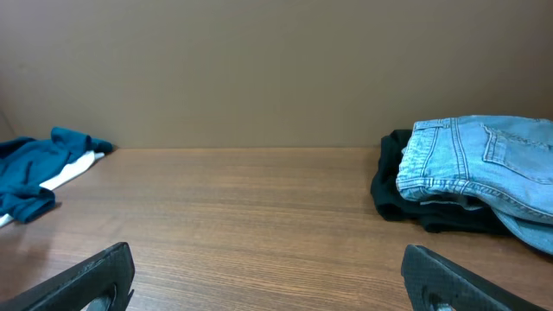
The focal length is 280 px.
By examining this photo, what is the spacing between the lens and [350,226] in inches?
15.12

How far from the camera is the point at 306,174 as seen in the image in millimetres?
527

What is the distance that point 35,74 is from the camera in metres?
0.722

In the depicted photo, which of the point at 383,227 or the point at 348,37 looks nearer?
the point at 383,227

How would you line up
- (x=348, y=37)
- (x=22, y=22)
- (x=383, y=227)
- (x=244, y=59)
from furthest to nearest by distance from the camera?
(x=22, y=22) > (x=244, y=59) > (x=348, y=37) > (x=383, y=227)

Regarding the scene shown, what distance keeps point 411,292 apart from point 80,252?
1.499 feet

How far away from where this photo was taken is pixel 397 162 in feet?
1.513

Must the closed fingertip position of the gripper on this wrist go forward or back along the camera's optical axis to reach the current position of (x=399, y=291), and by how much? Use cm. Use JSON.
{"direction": "forward", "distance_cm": 19.2}

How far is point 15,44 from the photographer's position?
0.690m

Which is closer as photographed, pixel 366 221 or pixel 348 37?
pixel 366 221

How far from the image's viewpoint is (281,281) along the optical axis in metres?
0.316

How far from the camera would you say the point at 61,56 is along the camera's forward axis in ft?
2.213

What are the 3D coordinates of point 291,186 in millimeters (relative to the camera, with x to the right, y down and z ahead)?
(31, 56, 498)

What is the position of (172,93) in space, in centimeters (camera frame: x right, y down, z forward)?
(-23.7, -14.2, 65.4)

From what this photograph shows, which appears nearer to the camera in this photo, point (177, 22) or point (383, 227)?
point (383, 227)

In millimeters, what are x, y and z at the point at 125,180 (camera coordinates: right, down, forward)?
(-319, 55, 600)

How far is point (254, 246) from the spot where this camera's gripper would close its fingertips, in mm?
290

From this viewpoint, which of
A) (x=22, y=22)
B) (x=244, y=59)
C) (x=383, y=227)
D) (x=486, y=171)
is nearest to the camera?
(x=486, y=171)

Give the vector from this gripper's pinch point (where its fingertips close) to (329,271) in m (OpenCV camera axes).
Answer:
(0.064, 0.099, 0.225)

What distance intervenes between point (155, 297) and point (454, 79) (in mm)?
575

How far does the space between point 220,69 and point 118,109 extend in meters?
0.315

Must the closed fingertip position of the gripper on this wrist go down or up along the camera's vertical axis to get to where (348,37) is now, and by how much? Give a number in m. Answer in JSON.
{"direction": "up", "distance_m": 0.246}

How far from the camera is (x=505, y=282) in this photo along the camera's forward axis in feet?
0.922

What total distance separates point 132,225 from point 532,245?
0.529 metres

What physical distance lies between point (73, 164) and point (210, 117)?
35.8 centimetres

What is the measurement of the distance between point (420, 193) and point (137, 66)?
626 millimetres

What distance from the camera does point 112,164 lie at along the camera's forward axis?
685 millimetres
